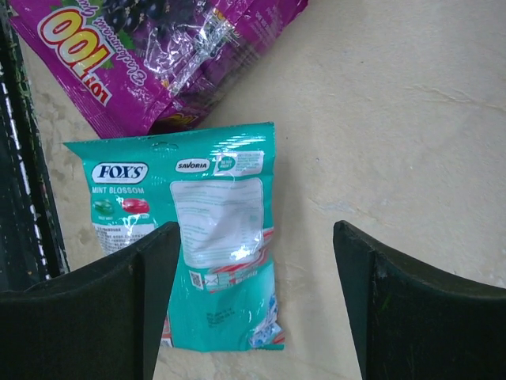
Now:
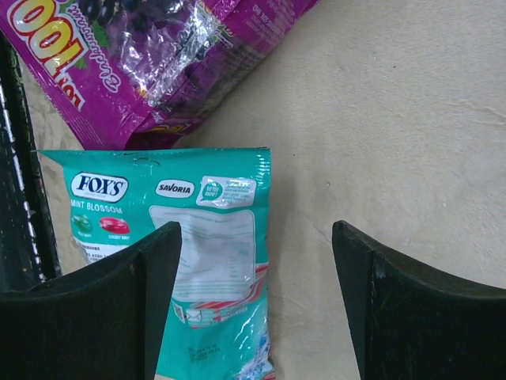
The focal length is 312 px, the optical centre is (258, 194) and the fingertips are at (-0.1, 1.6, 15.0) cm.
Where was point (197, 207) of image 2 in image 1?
[213, 178]
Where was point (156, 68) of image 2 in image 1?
[178, 64]
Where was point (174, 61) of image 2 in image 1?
[192, 58]
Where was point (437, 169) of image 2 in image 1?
[402, 139]
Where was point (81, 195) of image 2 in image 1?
[102, 182]
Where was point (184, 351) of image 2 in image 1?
[202, 317]
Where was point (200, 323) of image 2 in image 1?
[217, 286]
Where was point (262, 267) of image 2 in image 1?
[268, 231]
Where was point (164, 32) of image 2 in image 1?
[184, 35]
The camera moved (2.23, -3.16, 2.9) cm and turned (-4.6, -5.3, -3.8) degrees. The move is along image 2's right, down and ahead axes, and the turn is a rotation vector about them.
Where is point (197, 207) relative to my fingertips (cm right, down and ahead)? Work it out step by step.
Same point in image 1: (213, 178)
Lens distortion: small
With the camera's turn undone = (213, 178) rotated by (4.6, 5.3, 3.8) degrees = (244, 151)
Shift in y = 151 - 207 = -56 px
Pixels from centre = 151 - 194 = -43 px
Depth = (focal length × move down - pixels from centre × move ahead) / shift = (312 × (-3.16) - (-43) × 2.9) / (-56) = (-985.92 - (-124.7)) / (-56) = -861.22 / (-56) = 15.4 cm
Right of the camera = (x - centre x) × depth / focal length = (197 - 258) × 15.4 / 312 = -3.0 cm
Down from the camera = (y - centre y) × depth / focal length = (207 - 194) × 15.4 / 312 = 0.6 cm
Offset = (right, down, depth) - fingertips = (-3.0, 0.6, 15.4) - (-0.1, 1.6, 15.0) = (-2.9, -1.0, 0.4) cm
If I closed now, would that point be between the fingertips? maybe
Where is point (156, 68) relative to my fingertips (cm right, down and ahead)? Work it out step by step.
Same point in image 1: (178, 64)
Lens distortion: small
With the camera's turn undone = (178, 64) rotated by (4.6, 5.3, 3.8) degrees = (215, 32)
Shift in x = 215 - 156 = 59 px
Pixels from centre = 215 - 258 = -43 px
Depth = (focal length × move right - pixels from centre × move ahead) / shift = (312 × 2.23 - (-43) × 2.9) / 59 = (695.76 - (-124.7)) / 59 = 820.46 / 59 = 13.9 cm
Right of the camera = (x - centre x) × depth / focal length = (156 - 258) × 13.9 / 312 = -4.5 cm
Down from the camera = (y - centre y) × depth / focal length = (68 - 194) × 13.9 / 312 = -5.6 cm
Offset = (right, down, depth) - fingertips = (-4.5, -5.6, 13.9) - (-0.1, 1.6, 15.0) = (-4.4, -7.2, -1.1) cm
If I closed now, would that point be between the fingertips? no
